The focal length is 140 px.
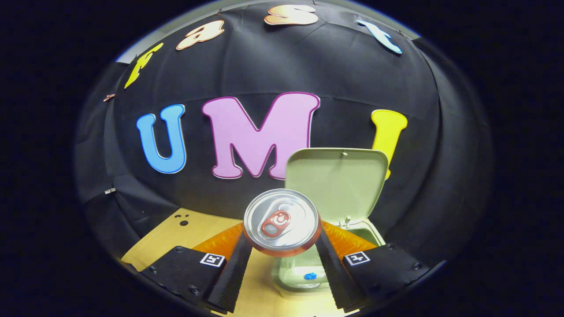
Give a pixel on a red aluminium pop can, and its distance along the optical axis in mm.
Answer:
(282, 222), 87 mm

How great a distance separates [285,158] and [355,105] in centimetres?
28.0

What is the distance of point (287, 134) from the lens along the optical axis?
0.39 m

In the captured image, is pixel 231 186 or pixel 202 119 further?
pixel 231 186

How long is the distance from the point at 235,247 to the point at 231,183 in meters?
0.44

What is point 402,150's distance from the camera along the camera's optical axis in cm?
37.2

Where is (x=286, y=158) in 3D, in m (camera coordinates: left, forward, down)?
(-0.013, 0.427, -0.014)

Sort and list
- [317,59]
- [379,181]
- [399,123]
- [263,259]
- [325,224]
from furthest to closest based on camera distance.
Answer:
[263,259]
[399,123]
[317,59]
[379,181]
[325,224]

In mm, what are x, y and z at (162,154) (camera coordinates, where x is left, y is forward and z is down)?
(487, 423, -39)

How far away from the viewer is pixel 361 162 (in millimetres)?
218

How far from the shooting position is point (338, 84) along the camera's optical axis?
318 mm

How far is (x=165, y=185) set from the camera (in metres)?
0.53

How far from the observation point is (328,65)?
0.966ft

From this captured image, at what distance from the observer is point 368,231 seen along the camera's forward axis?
9.03 inches

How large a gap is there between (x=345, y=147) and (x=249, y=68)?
391mm

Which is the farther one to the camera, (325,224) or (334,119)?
(334,119)

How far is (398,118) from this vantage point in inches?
12.78

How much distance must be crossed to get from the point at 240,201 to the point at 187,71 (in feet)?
1.99
